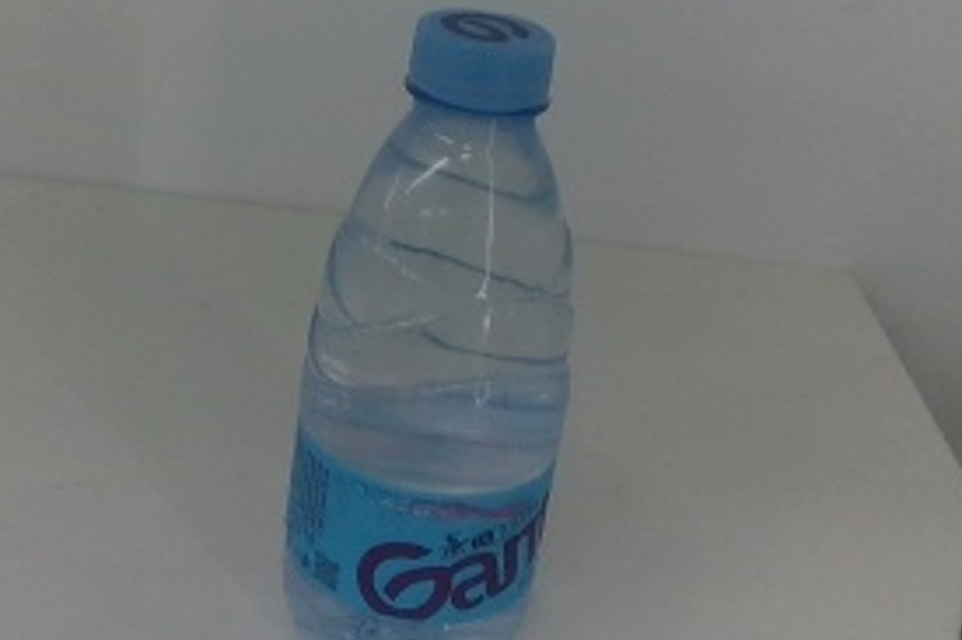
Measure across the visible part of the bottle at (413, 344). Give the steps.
Physical size ≈ 6.2 cm
Edges: (313, 329), (569, 368)
Size in the image = √((569 - 313)² + (368 - 329)²) = 259 px
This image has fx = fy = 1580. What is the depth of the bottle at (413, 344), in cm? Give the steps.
Depth = focal length × physical size / size in the image = 1580 × 6.2 / 259 = 37.8 cm
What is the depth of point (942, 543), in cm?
48.8
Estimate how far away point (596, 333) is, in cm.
59.1
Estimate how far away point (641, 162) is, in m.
0.639
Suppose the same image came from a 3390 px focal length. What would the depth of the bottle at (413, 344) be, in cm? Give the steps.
Depth = focal length × physical size / size in the image = 3390 × 6.2 / 259 = 81.2 cm
